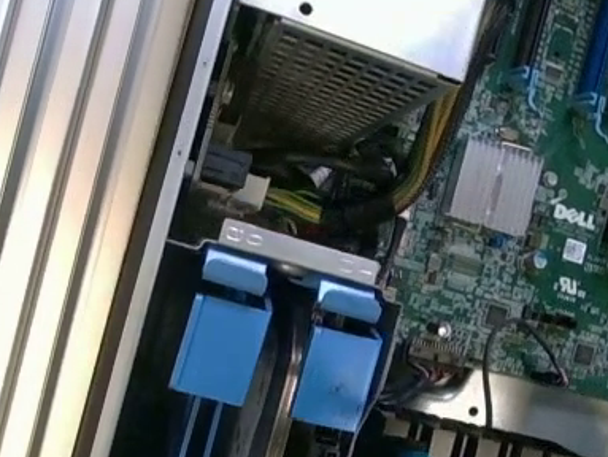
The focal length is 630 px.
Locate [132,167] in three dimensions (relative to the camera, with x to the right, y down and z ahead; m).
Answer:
(-0.085, -0.030, 0.312)

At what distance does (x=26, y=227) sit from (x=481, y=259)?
22.8cm

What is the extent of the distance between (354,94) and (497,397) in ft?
0.705

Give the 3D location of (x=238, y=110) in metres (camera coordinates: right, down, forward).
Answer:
(-0.020, -0.036, 0.196)

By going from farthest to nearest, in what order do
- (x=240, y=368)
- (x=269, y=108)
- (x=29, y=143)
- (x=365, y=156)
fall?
(x=29, y=143) > (x=365, y=156) > (x=269, y=108) > (x=240, y=368)

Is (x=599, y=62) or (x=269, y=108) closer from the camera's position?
(x=269, y=108)

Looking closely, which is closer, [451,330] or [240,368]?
[240,368]

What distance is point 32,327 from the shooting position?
0.303 metres

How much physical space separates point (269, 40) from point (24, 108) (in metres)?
0.180

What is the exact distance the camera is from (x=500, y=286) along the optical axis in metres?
0.326

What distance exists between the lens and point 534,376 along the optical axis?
0.326 meters

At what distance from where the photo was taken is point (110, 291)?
0.308 metres

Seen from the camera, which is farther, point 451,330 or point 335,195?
point 451,330

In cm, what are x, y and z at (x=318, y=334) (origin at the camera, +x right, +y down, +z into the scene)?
(0.4, 2.8, 16.5)

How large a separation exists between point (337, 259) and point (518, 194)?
181 millimetres

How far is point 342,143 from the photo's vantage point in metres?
0.273

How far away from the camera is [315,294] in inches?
6.89

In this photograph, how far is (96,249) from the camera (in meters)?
0.308

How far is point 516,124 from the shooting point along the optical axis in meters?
0.329

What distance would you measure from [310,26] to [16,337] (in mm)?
227

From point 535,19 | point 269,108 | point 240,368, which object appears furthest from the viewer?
point 535,19

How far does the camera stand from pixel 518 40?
0.330m
